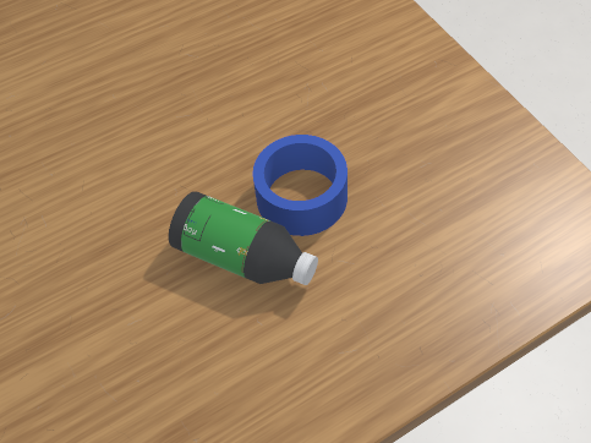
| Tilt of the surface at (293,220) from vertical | 0 deg |
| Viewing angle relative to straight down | 33 deg |
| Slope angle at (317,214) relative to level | 90 deg |
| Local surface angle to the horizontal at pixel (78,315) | 0 deg |
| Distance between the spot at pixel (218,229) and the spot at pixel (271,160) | 11.2 centimeters |
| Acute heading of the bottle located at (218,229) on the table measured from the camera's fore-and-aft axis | 59 deg |
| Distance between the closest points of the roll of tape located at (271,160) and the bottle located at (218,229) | 1.3 centimeters |
